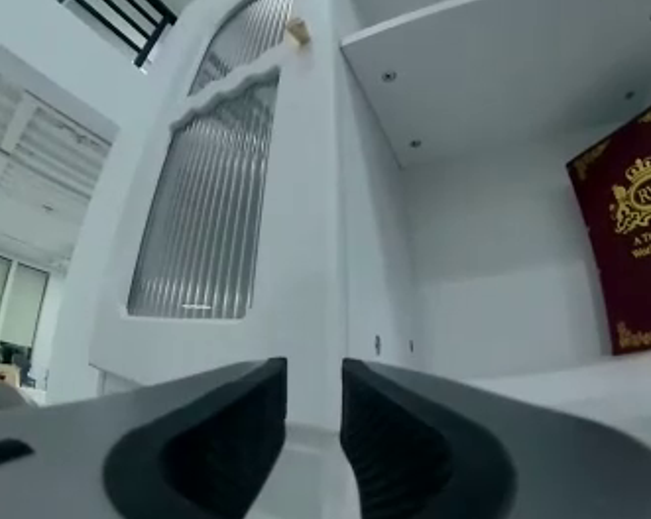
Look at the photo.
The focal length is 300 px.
1. Work out which of the spot at 467,264 and the spot at 482,409 is closer to the camera.
The spot at 482,409
2. depth of the spot at 142,83 relative to the spot at 109,87, how much more
Roughly is fine. Spell it out.
Eight inches
3. What's nearer the camera in this picture, the spot at 56,288 or the spot at 315,466?
The spot at 315,466
4. how far apart the spot at 482,409 and the spot at 288,238
Roughly is fine. Spell it out.
Six inches
5. Tell me how far into the scene the spot at 288,238 sits, measured from the camera. Roughly is fine. Spell it out.
Eight inches
